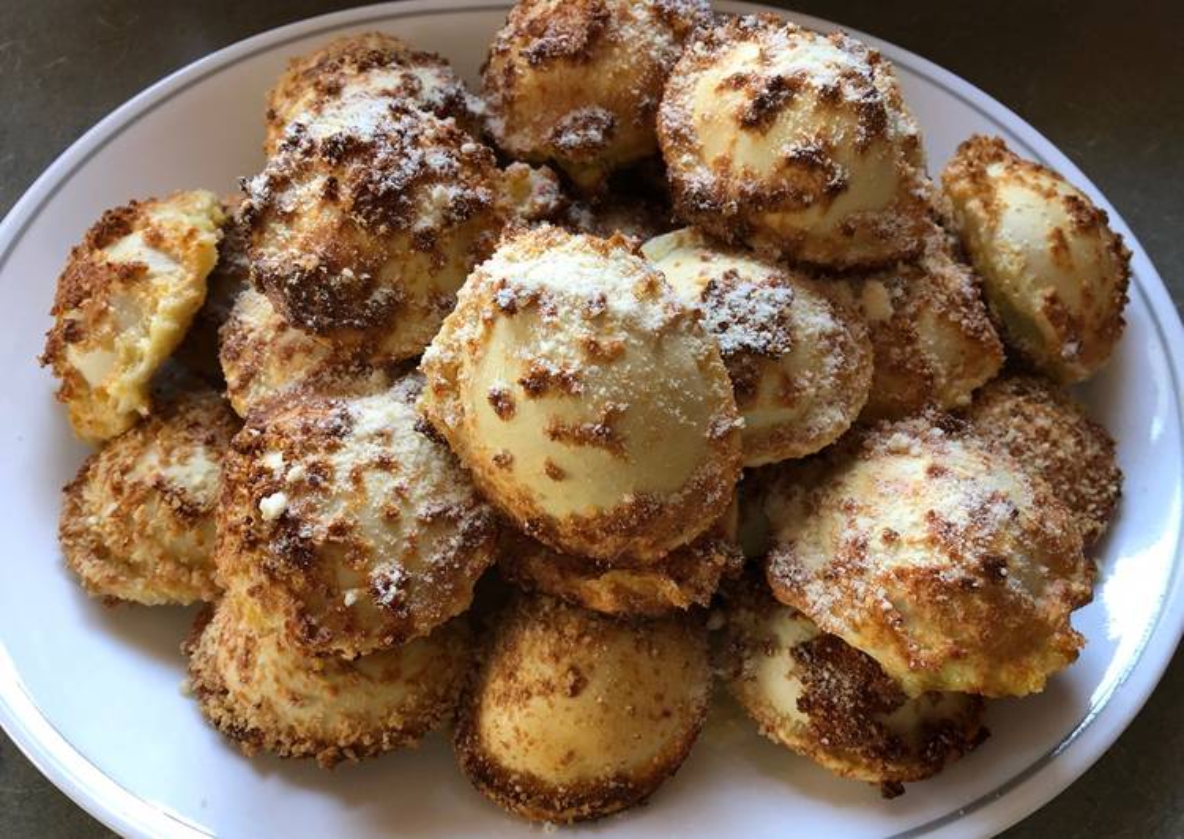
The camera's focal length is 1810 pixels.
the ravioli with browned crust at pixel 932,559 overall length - 6 cm
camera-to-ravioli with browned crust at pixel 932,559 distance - 31 cm
